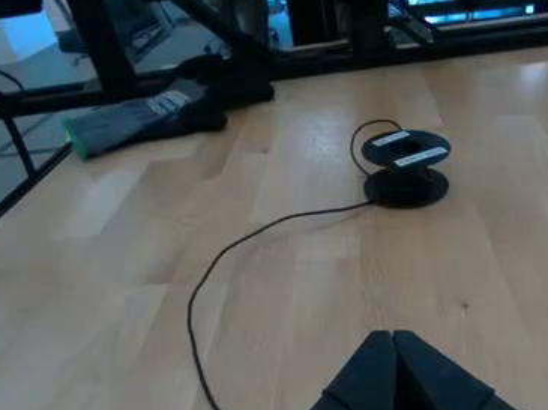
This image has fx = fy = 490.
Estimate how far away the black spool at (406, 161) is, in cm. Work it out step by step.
Real size ≈ 6.1 cm
Edge pixels: (406, 131), (406, 208)
Apparent size = 208 - 131 = 77 px
Distance from the camera = focal length × real size / apparent size = 490 × 6.1 / 77 = 38.8 cm
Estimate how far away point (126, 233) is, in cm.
39.1
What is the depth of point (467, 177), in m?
0.393
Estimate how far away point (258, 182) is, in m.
0.434
